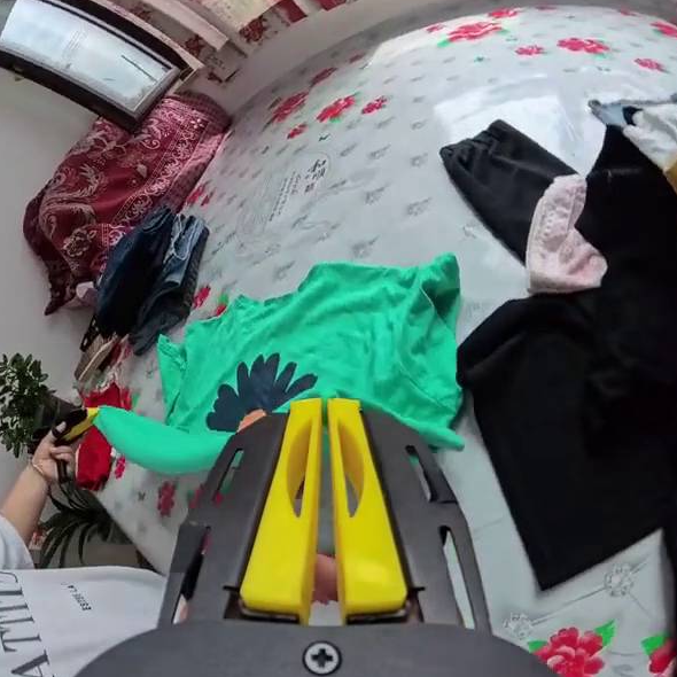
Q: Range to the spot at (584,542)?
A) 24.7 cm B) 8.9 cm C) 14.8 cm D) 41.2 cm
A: A
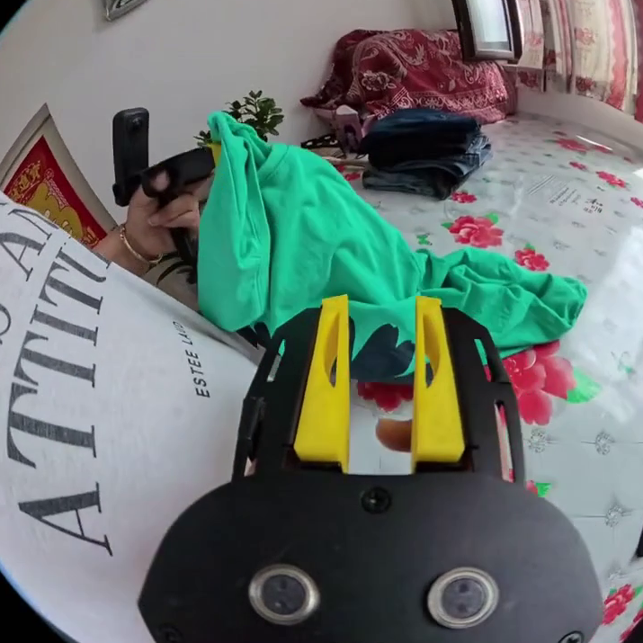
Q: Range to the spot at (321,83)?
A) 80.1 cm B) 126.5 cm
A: B
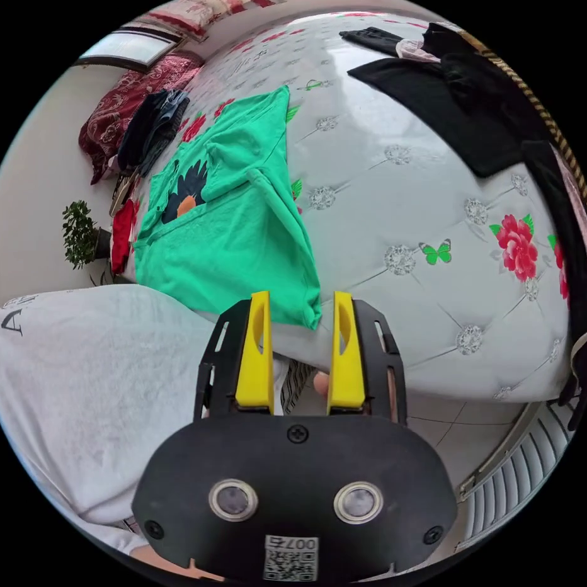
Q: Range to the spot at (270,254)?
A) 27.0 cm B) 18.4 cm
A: A
